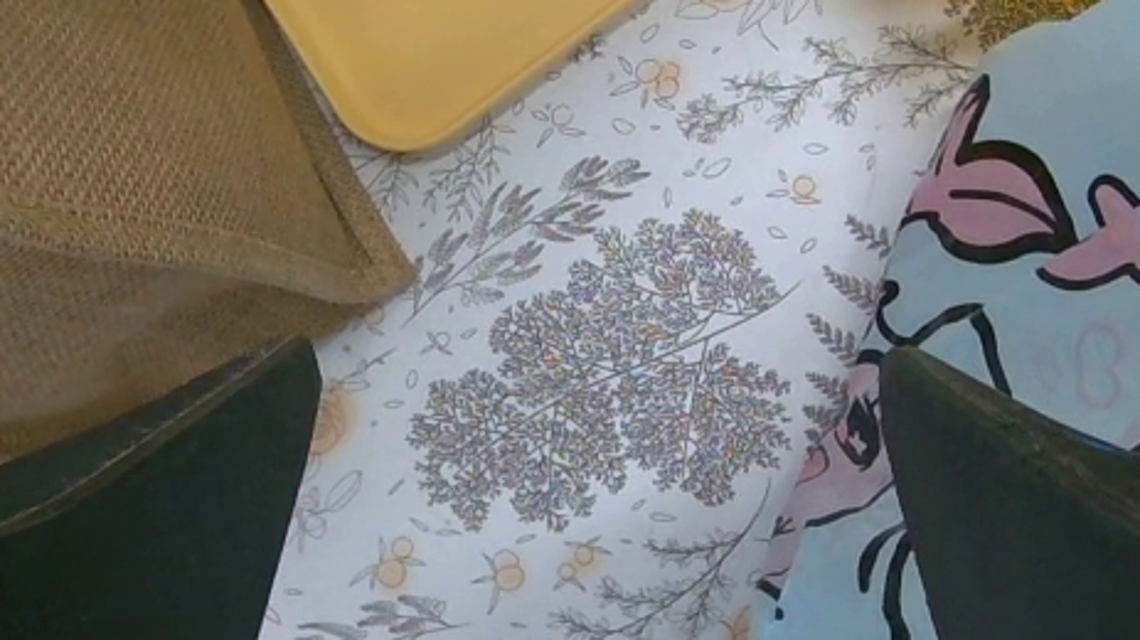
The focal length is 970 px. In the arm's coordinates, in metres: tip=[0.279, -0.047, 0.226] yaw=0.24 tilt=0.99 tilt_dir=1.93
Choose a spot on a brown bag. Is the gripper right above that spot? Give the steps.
Brown bag: pixel (8, 119)
Where the gripper would land: (707, 358)
Error right in the image ≈ -0.137 m
Error up in the image ≈ 0.052 m
Image right, in the arm's axes = (cos(yaw), sin(yaw)) = (cos(0.24), sin(0.24)) = (0.971, 0.238)
Image up, in the arm's axes = (-sin(yaw), cos(yaw)) = (-0.238, 0.971)
Move = error right × image right + error up × image up = -0.137 × (0.971, 0.238) + 0.052 × (-0.238, 0.971) = (-0.145, 0.018) m
New position = tip + move = (0.279, -0.047) + (-0.145, 0.018) = (0.134, -0.029) m
Length of the move = √((-0.145)² + 0.018²) = 0.146 m
Lined up (within 0.02 m)? 0.146 ≥ 0.02, so no
